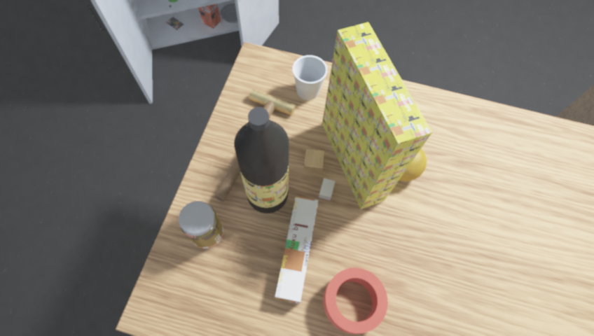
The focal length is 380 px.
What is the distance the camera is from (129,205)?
1.632 metres

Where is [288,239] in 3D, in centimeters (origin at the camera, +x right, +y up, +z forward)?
(-1.7, -14.0, 73.9)

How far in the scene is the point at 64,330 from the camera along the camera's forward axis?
1.423m

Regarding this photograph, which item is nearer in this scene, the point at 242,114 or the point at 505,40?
the point at 242,114

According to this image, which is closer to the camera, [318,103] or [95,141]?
[318,103]

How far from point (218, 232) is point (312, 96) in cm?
39.2

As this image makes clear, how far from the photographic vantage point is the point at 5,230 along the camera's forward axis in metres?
1.572

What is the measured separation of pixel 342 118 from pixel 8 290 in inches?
60.14

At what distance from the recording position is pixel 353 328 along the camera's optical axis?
0.668m

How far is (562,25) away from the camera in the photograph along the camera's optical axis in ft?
7.024

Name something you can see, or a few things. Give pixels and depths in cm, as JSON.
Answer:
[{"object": "cup", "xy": [309, 73], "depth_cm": 91.7}, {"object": "box", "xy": [296, 250], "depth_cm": 73.0}, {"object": "block", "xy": [314, 160], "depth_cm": 82.8}]

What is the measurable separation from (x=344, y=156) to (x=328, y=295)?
28.2cm

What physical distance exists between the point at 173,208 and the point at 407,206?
0.497 meters

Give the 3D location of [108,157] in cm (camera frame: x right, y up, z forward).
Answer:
(-85.5, 4.6, 172.2)

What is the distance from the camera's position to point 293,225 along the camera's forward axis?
2.465 ft

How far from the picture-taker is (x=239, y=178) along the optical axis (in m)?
0.832

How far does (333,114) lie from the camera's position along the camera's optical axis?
0.791 metres

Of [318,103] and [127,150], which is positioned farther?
[127,150]
